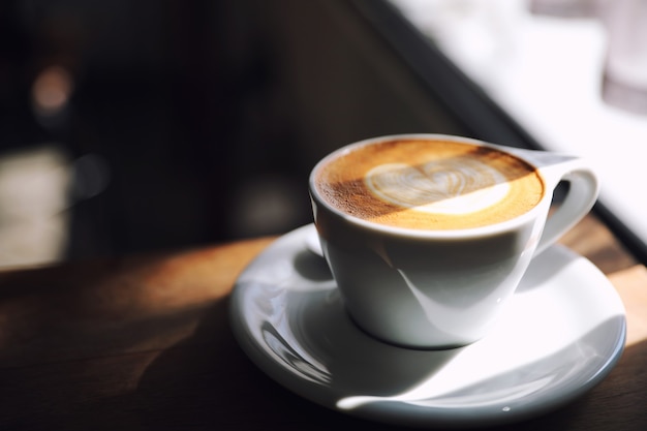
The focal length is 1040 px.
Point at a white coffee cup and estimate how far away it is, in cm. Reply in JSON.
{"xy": [427, 254], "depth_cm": 38.4}
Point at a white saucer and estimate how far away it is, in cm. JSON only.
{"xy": [429, 383], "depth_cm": 39.2}
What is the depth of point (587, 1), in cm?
57.1
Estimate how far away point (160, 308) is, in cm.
46.3
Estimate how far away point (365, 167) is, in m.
0.451
